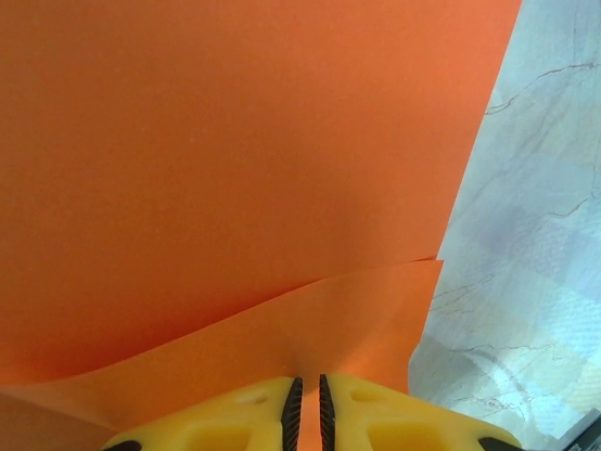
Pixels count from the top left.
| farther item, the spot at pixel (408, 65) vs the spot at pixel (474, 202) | The spot at pixel (474, 202). |
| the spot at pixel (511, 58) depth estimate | 91 mm. |
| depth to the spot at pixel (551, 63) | 101 mm. |
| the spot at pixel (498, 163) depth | 105 mm. |
